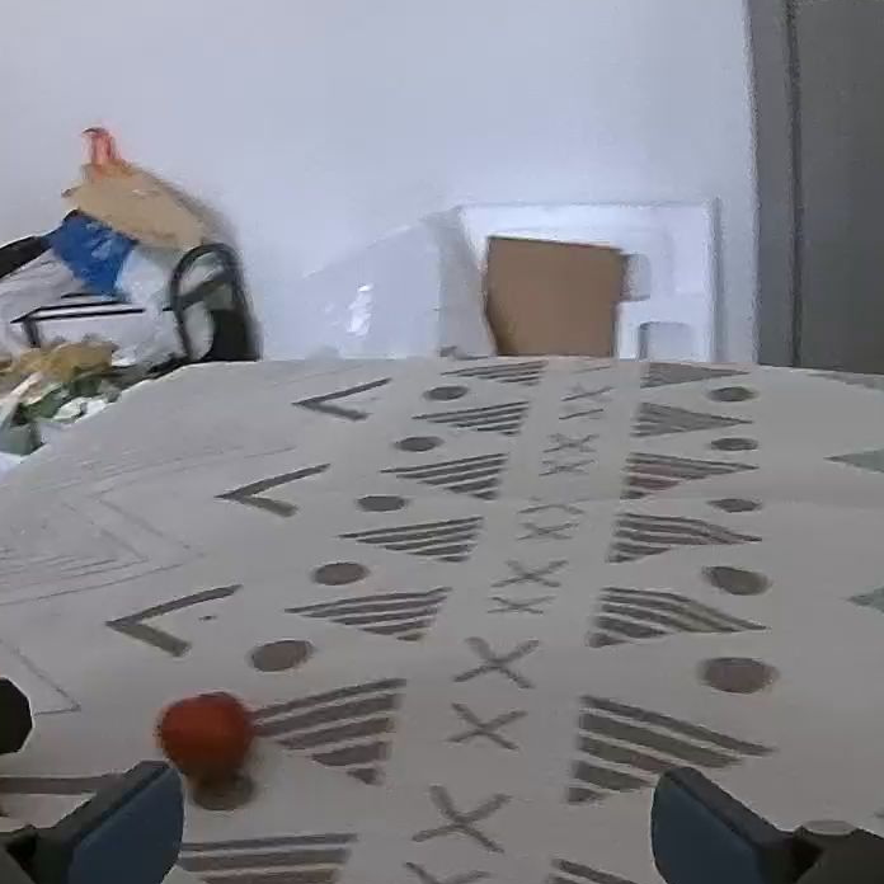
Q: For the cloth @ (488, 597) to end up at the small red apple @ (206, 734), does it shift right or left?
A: left
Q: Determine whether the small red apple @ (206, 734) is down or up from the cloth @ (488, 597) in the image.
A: down
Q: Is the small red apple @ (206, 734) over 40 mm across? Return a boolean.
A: false
